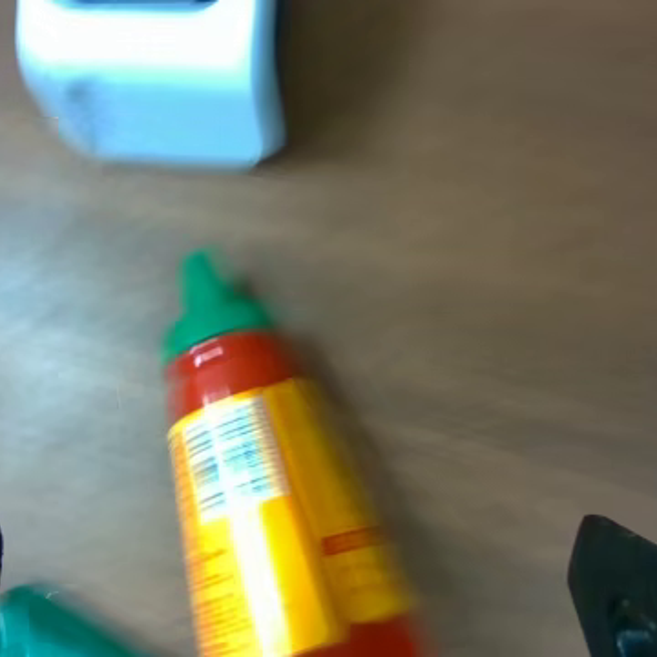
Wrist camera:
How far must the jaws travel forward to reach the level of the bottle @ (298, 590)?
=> 1.9 in.
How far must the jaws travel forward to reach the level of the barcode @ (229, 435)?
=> 3.2 in.
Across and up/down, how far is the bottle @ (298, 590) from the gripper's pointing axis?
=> Right: 0.1 in and down: 2.6 in.
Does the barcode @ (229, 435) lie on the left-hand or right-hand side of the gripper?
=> Left.
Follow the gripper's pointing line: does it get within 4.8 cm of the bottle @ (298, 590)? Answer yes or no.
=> No.
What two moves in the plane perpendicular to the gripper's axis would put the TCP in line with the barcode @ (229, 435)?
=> Left: 0.7 in and down: 1.4 in.
